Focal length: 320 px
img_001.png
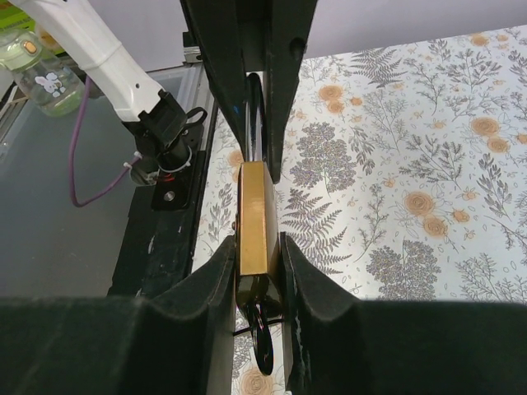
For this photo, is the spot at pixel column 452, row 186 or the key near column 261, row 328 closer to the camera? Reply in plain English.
The key near column 261, row 328 sits closer.
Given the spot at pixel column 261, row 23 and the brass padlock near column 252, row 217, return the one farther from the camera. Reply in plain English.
The spot at pixel column 261, row 23 is deeper.
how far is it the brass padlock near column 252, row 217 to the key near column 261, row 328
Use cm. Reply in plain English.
Roughly 3.7 cm in a straight line.
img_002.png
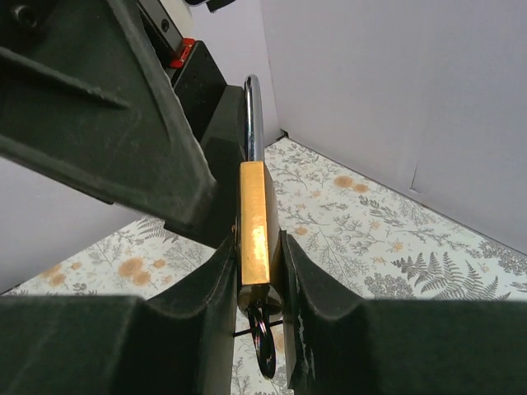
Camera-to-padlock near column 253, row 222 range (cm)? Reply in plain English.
That's 10.6 cm.
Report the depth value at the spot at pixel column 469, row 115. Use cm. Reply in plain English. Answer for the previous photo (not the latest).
52.4 cm.
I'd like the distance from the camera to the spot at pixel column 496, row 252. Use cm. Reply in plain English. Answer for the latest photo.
49.5 cm from the camera.
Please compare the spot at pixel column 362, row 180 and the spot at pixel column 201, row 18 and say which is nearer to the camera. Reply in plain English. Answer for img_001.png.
The spot at pixel column 201, row 18 is closer.
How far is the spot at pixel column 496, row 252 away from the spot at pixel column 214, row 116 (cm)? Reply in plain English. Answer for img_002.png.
roughly 50.5 cm
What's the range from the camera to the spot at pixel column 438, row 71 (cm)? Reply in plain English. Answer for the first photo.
Maybe 59.1 cm.
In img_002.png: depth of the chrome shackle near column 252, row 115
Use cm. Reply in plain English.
Somewhere near 13.9 cm.
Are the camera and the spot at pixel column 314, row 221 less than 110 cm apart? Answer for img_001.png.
yes
